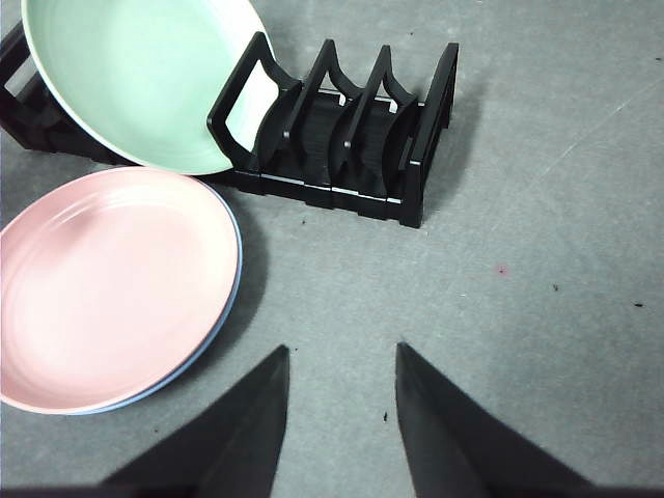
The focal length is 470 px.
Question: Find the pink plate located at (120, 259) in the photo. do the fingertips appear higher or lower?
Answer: Lower

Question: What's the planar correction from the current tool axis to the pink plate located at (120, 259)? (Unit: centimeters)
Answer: 17.7 centimeters to the left, 7.4 centimeters down

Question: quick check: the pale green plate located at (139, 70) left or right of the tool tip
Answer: Left

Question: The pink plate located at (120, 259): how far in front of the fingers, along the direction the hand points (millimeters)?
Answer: Approximately 245 millimeters

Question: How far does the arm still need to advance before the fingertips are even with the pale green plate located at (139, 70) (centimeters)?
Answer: Approximately 29.7 centimeters

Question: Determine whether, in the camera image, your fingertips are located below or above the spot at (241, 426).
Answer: Above

